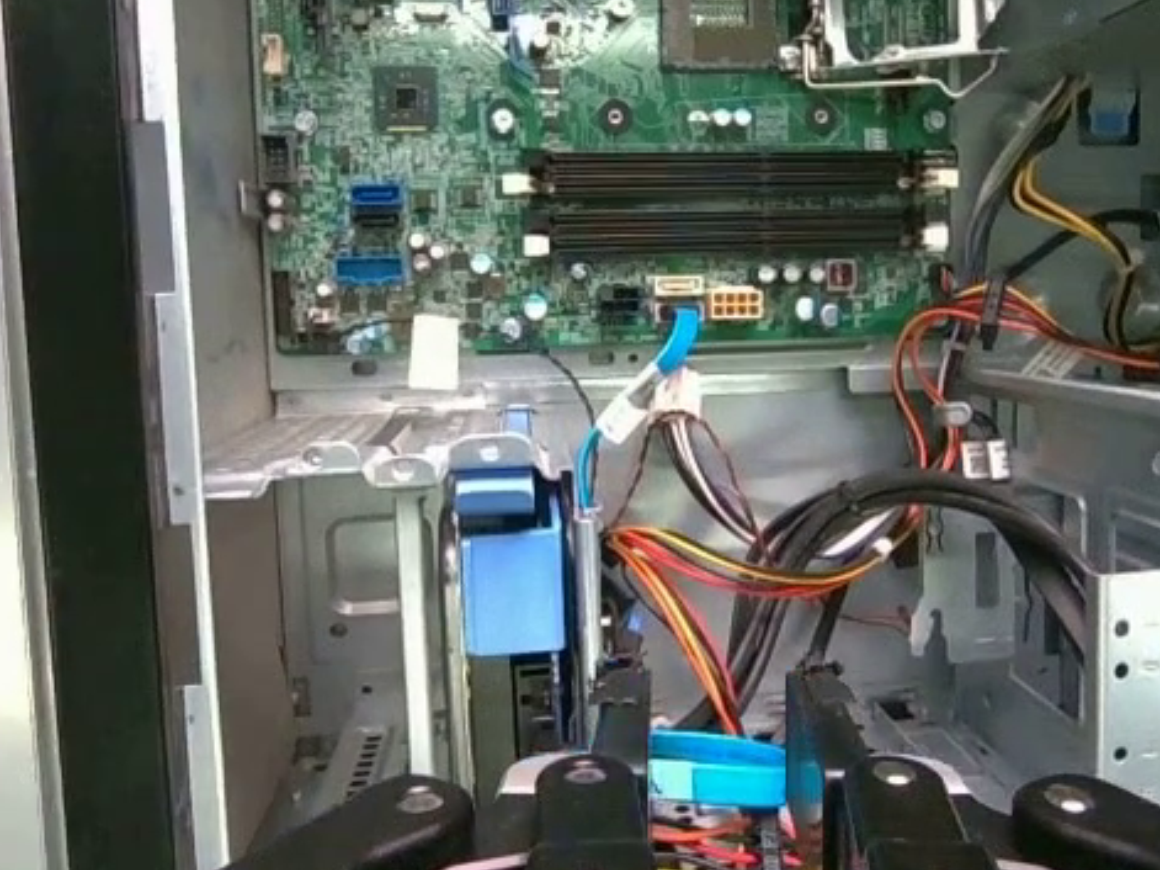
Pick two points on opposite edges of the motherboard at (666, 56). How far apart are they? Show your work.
Actual size ≈ 22.6 cm
Opposite edges: (257, 56), (914, 56)
Apparent size = 914 - 257 = 657 px
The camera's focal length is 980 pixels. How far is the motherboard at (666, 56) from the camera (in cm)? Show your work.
Distance from the camera = focal length · actual size / apparent size = 980 · 22.6 / 657 = 33.7 cm
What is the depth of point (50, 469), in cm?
17.8
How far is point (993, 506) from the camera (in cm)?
29.2
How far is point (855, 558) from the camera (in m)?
0.329
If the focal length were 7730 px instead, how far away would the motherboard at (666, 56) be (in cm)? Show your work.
Distance from the camera = focal length · actual size / apparent size = 7730 · 22.6 / 657 = 265.9 cm
